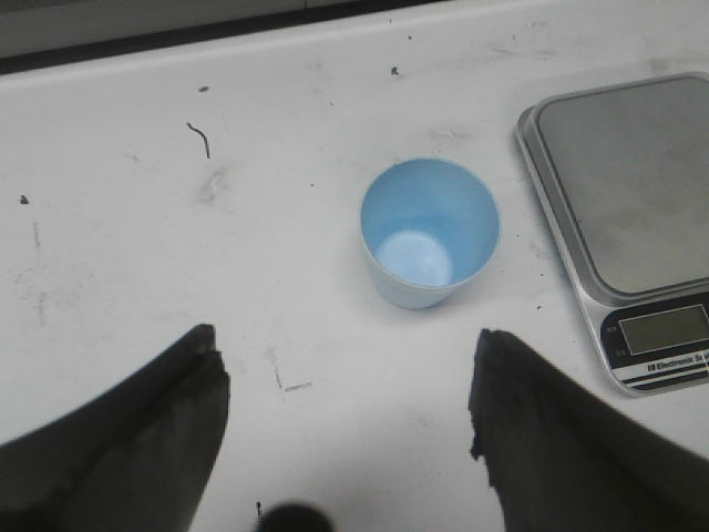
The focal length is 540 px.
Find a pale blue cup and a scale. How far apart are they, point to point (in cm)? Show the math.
Pale blue cup: at (429, 218), depth ≈ 35.1 cm
Scale: at (616, 154), depth ≈ 35.0 cm
Gap in the image plane ≈ 12.6 cm
Depth gap = 35.1 − 35.0 = 0.1 cm
Straight-line distance = √(gap in the image plane² + depth gap²) = √(12.6² + 0.1²) = 12.6 cm
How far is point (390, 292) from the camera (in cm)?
32.0
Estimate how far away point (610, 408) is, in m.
0.083
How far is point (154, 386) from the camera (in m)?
0.087
